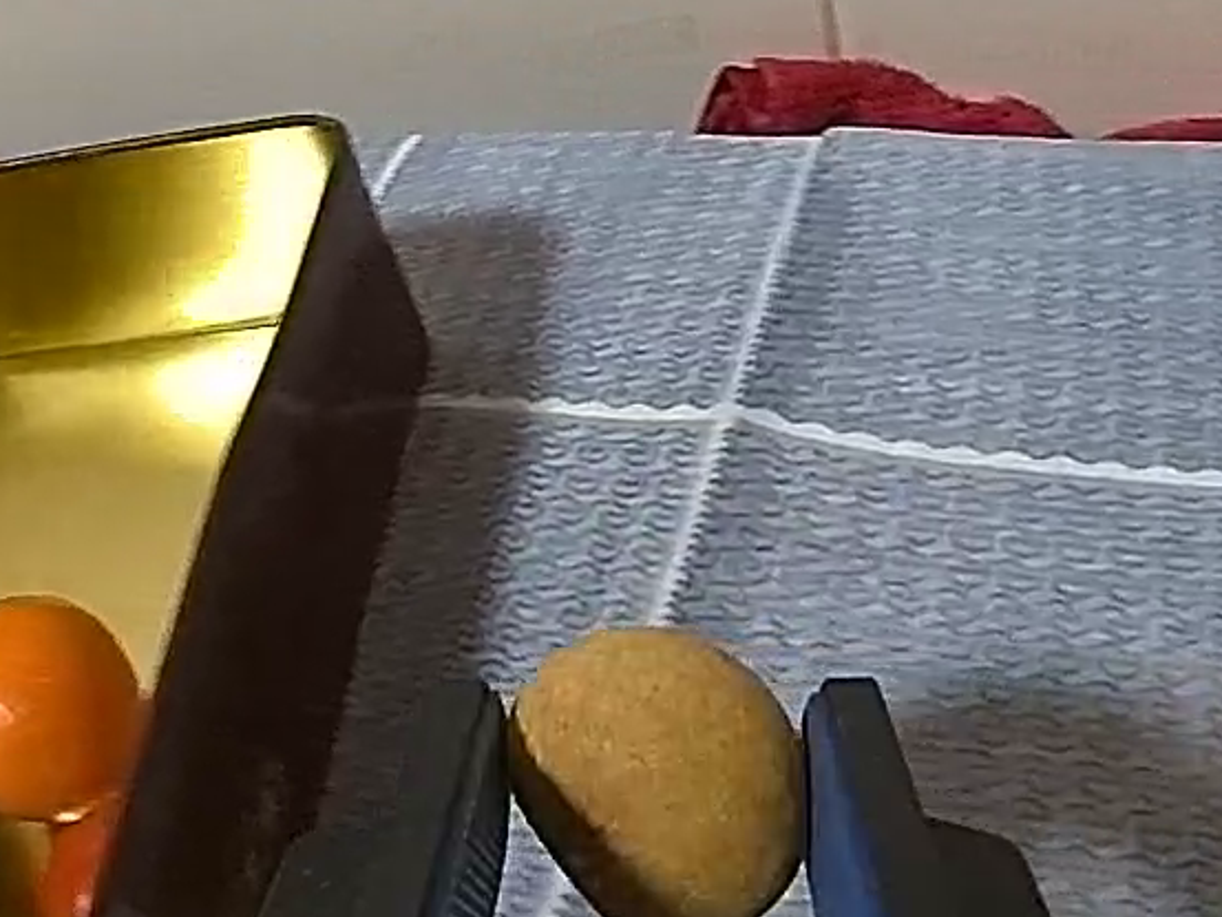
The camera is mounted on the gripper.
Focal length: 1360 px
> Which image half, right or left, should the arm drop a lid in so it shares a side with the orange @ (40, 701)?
left
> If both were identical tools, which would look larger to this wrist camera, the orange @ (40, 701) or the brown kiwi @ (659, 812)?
the brown kiwi
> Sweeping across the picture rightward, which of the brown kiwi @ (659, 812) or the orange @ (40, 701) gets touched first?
the orange
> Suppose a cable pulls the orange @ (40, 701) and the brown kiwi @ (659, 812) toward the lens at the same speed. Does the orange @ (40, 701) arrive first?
no
